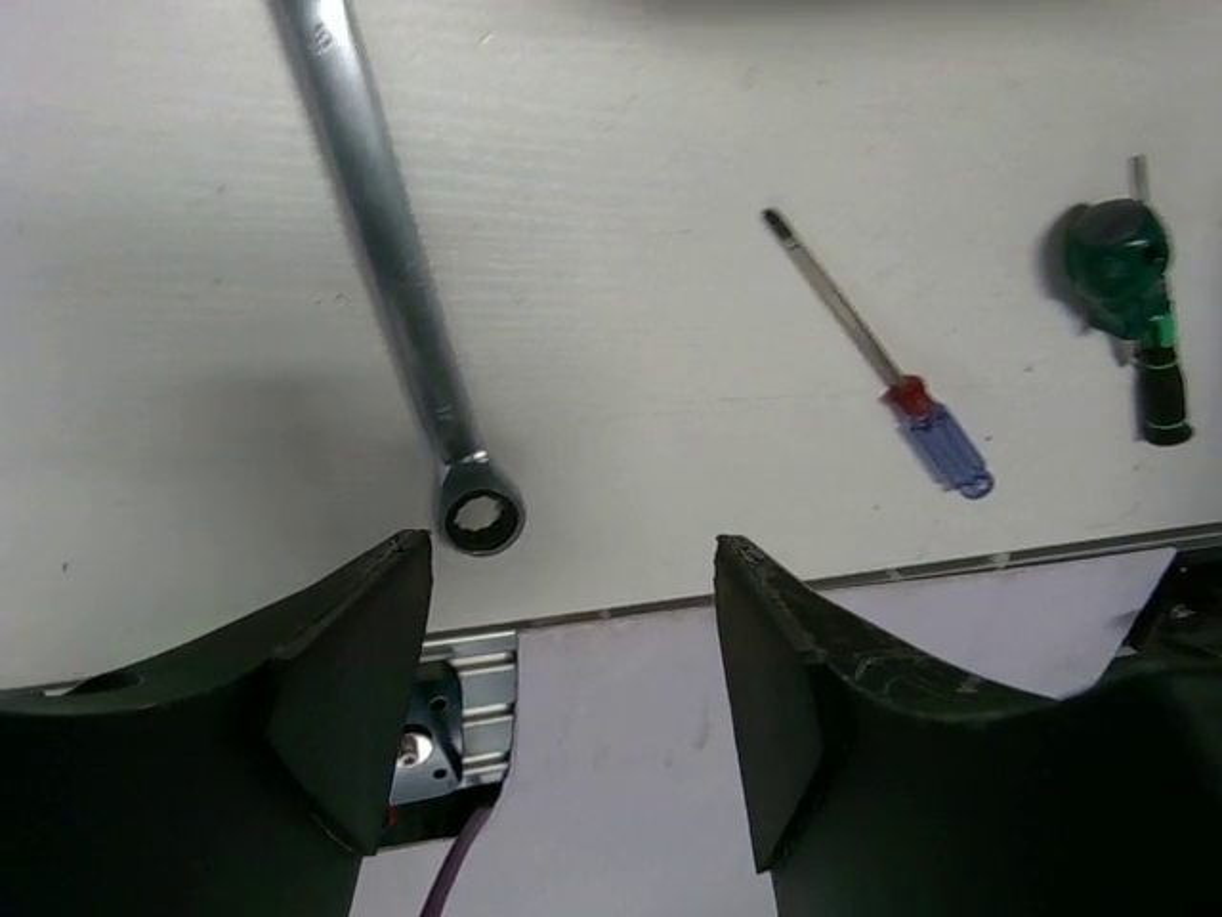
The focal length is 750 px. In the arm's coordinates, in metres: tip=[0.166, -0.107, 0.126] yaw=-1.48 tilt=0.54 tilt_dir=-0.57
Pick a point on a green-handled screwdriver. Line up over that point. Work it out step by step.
Green-handled screwdriver: pixel (1117, 247)
Going straight down, the gripper lands at: (462, 365)
Error right in the picture ≈ 0.239 m
Error up in the picture ≈ 0.029 m
Picture right, in the arm's axes = (cos(yaw), sin(yaw)) = (cos(-1.48), sin(-1.48)) = (0.091, -0.996)
Picture up, in the arm's axes = (-sin(yaw), cos(yaw)) = (0.996, 0.091)
Move = error right · picture right + error up · picture up = 0.239 · (0.091, -0.996) + 0.029 · (0.996, 0.091) = (0.051, -0.235) m
Target = tip + move = (0.166, -0.107) + (0.051, -0.235) = (0.217, -0.342) m
Distance to move = √(0.051² + (-0.235)²) = 0.240 m
Lined up before moving (within 0.02 m)? 0.240 ≥ 0.02, so no
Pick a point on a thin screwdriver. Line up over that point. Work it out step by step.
Thin screwdriver: pixel (940, 440)
Going straight down, the gripper lands at: (462, 365)
Error right in the picture ≈ 0.193 m
Error up in the picture ≈ -0.051 m
Picture right, in the arm's axes = (cos(yaw), sin(yaw)) = (cos(-1.48), sin(-1.48)) = (0.091, -0.996)
Picture up, in the arm's axes = (-sin(yaw), cos(yaw)) = (0.996, 0.091)
Move = error right · picture right + error up · picture up = 0.193 · (0.091, -0.996) + (-0.051) · (0.996, 0.091) = (-0.033, -0.197) m
Target = tip + move = (0.166, -0.107) + (-0.033, -0.197) = (0.133, -0.304) m
Distance to move = √((-0.033)² + (-0.197)²) = 0.200 m
Lined up before moving (within 0.02 m)? 0.200 ≥ 0.02, so no
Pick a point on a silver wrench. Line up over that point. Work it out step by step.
Silver wrench: pixel (319, 33)
Going straight down, the gripper lands at: (462, 365)
Error right in the picture ≈ -0.029 m
Error up in the picture ≈ 0.096 m
Picture right, in the arm's axes = (cos(yaw), sin(yaw)) = (cos(-1.48), sin(-1.48)) = (0.091, -0.996)
Picture up, in the arm's axes = (-sin(yaw), cos(yaw)) = (0.996, 0.091)
Move = error right · picture right + error up · picture up = -0.029 · (0.091, -0.996) + 0.096 · (0.996, 0.091) = (0.093, 0.038) m
Target = tip + move = (0.166, -0.107) + (0.093, 0.038) = (0.259, -0.069) m
Distance to move = √(0.093² + 0.038²) = 0.100 m
Lined up before moving (within 0.02 m)? 0.100 ≥ 0.02, so no
